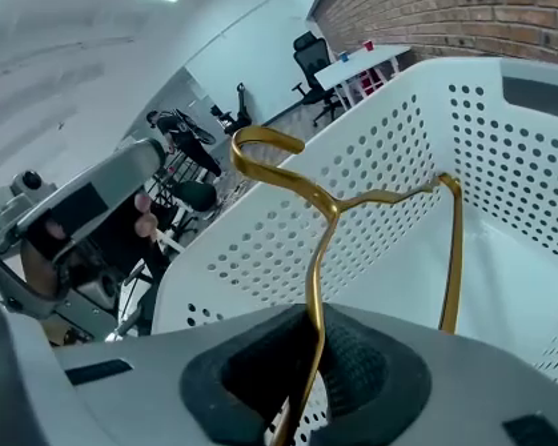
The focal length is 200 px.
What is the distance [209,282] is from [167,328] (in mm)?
63

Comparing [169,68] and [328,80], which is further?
[169,68]

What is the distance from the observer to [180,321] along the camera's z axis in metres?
0.161

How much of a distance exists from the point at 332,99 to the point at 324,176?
280.9 centimetres

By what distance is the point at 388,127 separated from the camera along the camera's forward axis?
0.167 metres

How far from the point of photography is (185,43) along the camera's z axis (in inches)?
109.96

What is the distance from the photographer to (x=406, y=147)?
7.18 inches

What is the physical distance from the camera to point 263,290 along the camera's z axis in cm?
23.2

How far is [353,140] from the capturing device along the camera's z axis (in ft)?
0.549

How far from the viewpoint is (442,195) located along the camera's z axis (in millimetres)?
237

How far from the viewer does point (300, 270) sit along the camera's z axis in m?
0.230

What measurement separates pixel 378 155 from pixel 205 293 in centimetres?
22.5

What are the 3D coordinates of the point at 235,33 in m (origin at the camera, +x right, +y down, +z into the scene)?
(-0.922, -3.330, 2.724)

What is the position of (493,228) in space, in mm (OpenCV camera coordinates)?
(277, 15, 176)

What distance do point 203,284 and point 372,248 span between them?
8.12 inches

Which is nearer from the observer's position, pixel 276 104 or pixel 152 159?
pixel 152 159

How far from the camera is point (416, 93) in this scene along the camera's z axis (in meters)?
0.153

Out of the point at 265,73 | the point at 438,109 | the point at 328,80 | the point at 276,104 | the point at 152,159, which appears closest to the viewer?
the point at 152,159

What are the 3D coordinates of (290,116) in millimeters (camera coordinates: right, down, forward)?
(189, -2056, 3562)

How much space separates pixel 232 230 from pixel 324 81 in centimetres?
146.3

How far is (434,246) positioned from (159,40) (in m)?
4.905

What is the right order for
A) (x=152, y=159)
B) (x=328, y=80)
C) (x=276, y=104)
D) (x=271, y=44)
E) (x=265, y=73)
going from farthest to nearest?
(x=276, y=104)
(x=265, y=73)
(x=271, y=44)
(x=328, y=80)
(x=152, y=159)

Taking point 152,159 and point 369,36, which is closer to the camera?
point 152,159
